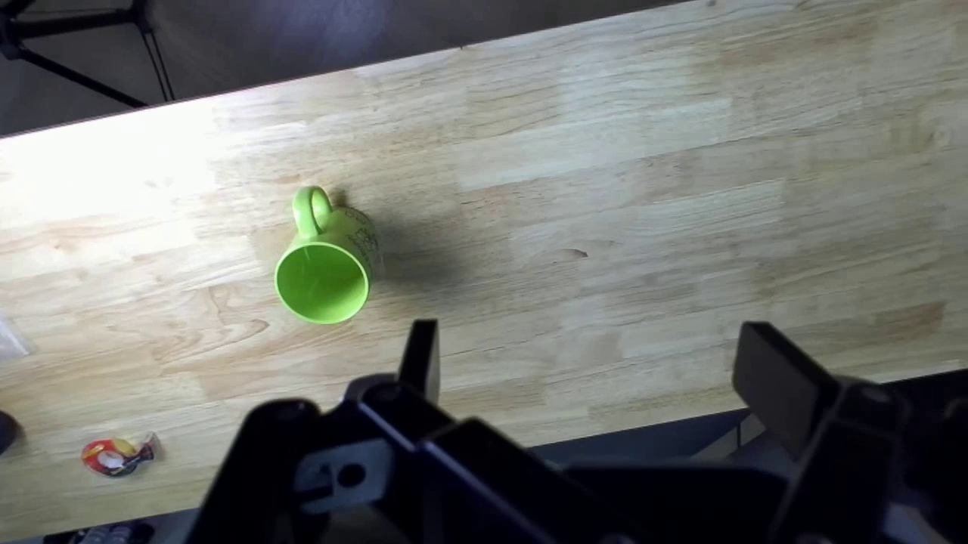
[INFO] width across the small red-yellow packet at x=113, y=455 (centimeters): 5
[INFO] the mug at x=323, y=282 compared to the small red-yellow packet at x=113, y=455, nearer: mug
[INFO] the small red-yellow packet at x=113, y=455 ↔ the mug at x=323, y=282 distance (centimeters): 39
